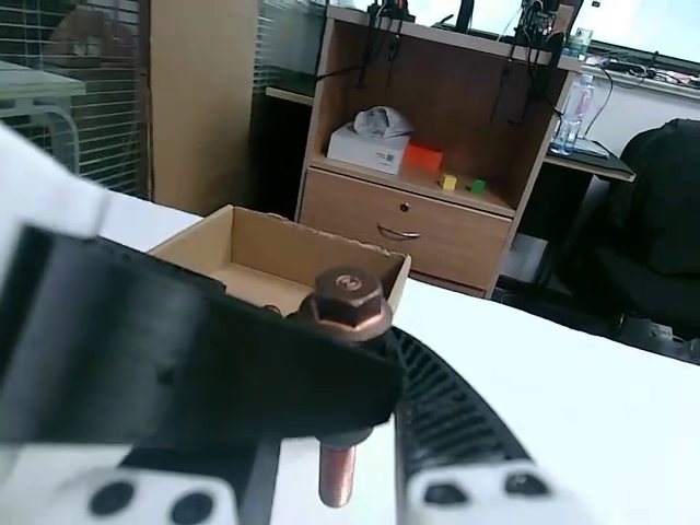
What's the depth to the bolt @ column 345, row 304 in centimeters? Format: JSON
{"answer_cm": 11.7}
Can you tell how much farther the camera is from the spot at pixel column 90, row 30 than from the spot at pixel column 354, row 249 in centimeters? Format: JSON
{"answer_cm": 65.9}
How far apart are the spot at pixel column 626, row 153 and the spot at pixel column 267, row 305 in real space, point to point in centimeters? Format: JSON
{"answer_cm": 171.1}
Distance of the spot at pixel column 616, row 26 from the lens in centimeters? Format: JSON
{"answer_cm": 185.8}
